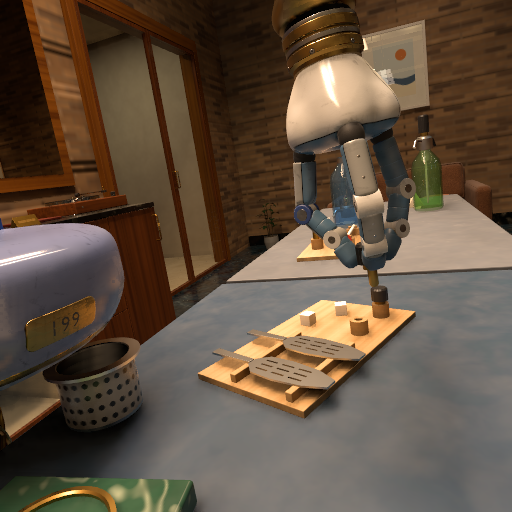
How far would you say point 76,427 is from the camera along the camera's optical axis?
1.267ft

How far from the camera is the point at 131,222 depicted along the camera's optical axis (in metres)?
2.349

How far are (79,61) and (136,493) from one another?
317.1 centimetres

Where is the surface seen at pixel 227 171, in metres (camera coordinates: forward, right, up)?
(5.186, -0.368, 1.092)

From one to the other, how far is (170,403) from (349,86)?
343 millimetres

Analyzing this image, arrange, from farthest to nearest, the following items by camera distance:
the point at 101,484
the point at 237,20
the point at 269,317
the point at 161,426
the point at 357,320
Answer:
the point at 237,20, the point at 269,317, the point at 357,320, the point at 161,426, the point at 101,484

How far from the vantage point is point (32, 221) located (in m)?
1.845

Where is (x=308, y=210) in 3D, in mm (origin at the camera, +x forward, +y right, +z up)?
(346, 45, 39)

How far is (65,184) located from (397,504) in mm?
2819

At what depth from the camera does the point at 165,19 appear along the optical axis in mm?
4015

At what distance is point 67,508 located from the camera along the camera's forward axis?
10.66 inches

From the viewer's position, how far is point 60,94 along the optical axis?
8.827 feet

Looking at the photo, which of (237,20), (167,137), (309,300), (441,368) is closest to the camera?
(441,368)

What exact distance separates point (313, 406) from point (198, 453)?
110 mm

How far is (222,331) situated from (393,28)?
499.4 cm

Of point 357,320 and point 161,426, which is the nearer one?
point 161,426

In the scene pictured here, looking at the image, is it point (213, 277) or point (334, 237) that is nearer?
point (334, 237)

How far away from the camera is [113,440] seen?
372mm

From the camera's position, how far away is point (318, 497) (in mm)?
273

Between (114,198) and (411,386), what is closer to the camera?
(411,386)

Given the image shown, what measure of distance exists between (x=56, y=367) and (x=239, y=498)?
0.229 meters

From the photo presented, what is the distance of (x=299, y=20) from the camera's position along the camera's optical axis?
0.957ft

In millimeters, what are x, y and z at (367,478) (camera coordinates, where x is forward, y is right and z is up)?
(283, 79, -157)
